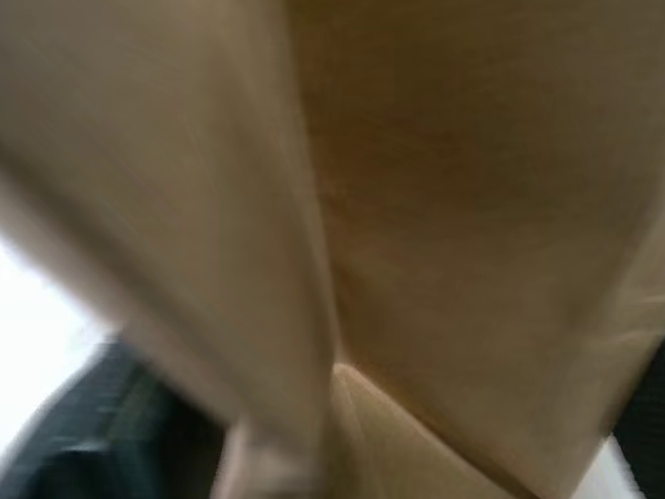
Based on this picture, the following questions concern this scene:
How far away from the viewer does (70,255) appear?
56 mm

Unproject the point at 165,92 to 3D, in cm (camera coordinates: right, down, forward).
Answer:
(-1.8, -1.7, 5.6)

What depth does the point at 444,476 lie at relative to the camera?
8.5 centimetres

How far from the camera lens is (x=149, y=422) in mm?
61

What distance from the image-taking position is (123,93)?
5.4 centimetres

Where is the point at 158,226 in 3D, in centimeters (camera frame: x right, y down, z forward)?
(-2.0, -0.3, 5.8)

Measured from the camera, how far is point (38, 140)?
0.171ft

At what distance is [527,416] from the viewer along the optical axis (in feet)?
0.244

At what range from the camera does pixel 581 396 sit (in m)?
0.068

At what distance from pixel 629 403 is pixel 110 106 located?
74mm

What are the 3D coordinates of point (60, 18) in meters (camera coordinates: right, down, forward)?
(-0.026, -0.022, 0.050)

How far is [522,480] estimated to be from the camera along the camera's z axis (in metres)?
0.083

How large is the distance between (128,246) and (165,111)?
0.050 feet

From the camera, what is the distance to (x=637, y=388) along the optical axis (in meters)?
0.066

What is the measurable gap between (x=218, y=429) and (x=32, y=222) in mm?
37

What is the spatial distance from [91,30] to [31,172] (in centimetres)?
1.6
